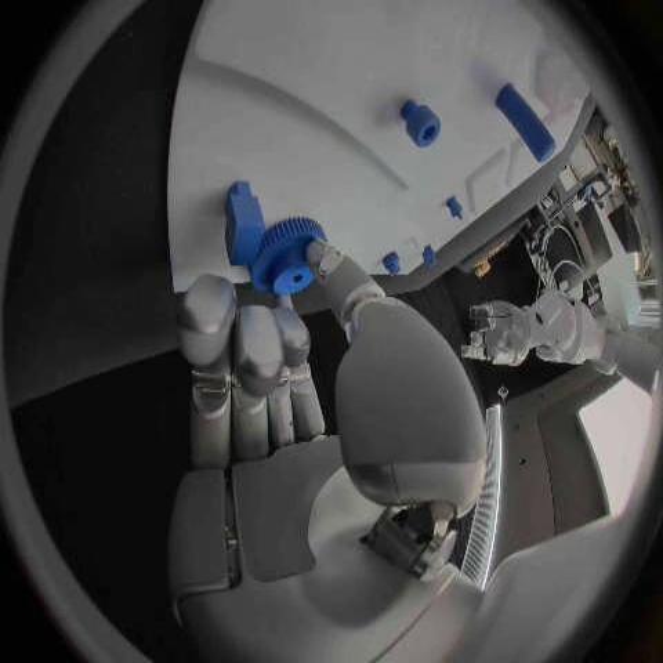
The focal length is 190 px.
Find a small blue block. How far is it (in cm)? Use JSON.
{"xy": [245, 227], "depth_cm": 6.4}
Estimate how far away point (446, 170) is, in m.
0.113
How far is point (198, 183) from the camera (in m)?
0.061
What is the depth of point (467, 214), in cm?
21.3
